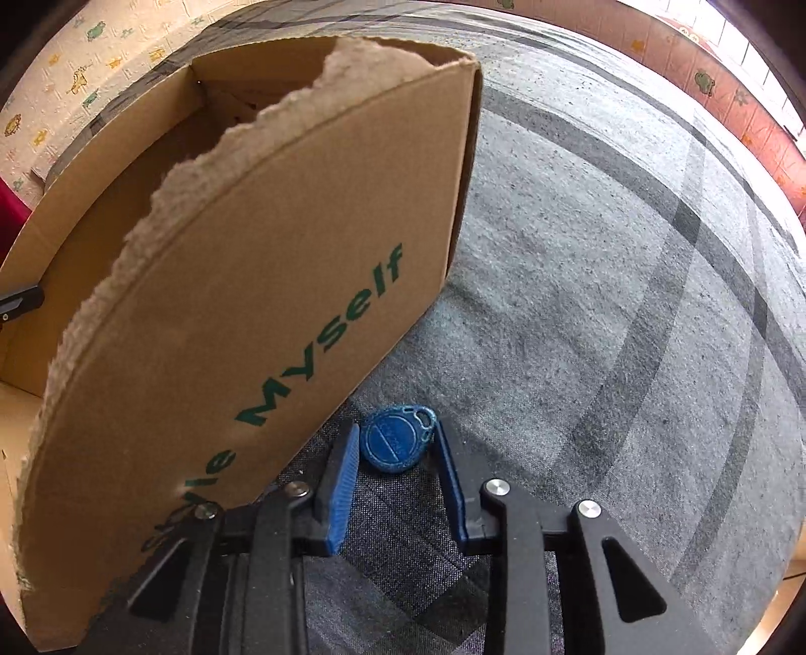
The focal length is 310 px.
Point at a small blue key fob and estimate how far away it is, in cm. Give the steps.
Position in the image: (396, 435)
Edge pixels: (398, 405), (398, 472)
Size in the image = 472 - 405 = 67 px
Actual size: about 2.7 cm
Distance from the camera = focal length * actual size / size in the image = 310 * 2.7 / 67 = 12.5 cm
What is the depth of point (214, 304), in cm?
4.4
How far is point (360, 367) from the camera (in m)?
0.118
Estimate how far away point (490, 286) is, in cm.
14.6
